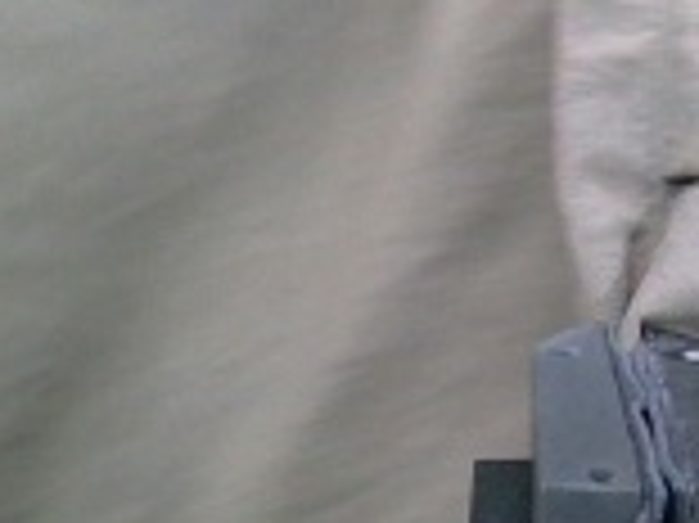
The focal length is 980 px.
direct distance the cloth at pixel (259, 223)–pixel (2, 236): 0.05m
distance from pixel (65, 349) to pixel (439, 191): 0.08m
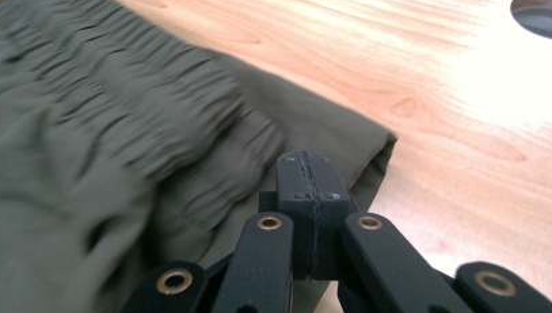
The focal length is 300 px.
direct distance pixel (494, 262)–pixel (415, 52): 0.12m
distance from pixel (427, 50) to pixel (175, 21): 0.18m
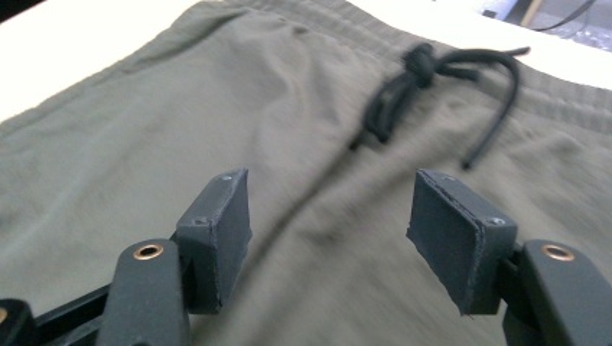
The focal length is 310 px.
direct distance the black drawstring knot at pixel (425, 80)–the fabric at pixel (217, 108): 0.14m
distance from pixel (371, 154) to pixel (123, 116): 0.18m
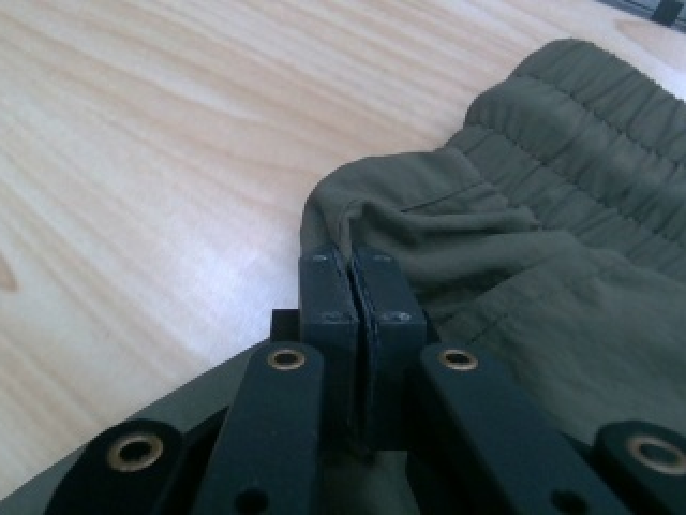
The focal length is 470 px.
direct distance pixel (279, 198)–the gathered elastic waistband at pixel (627, 140): 0.09m
distance from pixel (191, 269) to pixel (352, 183): 0.05m
